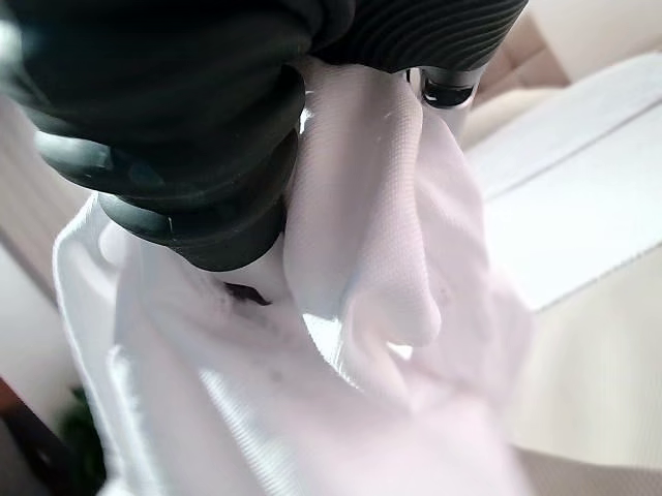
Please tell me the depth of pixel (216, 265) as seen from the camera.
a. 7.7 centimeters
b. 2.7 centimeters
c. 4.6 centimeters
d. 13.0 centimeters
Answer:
a
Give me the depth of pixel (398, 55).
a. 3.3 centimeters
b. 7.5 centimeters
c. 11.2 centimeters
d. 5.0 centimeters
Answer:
b
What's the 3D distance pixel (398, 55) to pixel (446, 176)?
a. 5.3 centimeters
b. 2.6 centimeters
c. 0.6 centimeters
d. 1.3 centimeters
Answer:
a
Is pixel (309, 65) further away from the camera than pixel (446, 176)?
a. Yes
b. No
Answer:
b
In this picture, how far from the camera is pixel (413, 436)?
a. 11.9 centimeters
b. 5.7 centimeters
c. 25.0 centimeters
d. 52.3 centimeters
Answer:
a
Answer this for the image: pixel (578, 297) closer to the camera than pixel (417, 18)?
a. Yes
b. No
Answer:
b
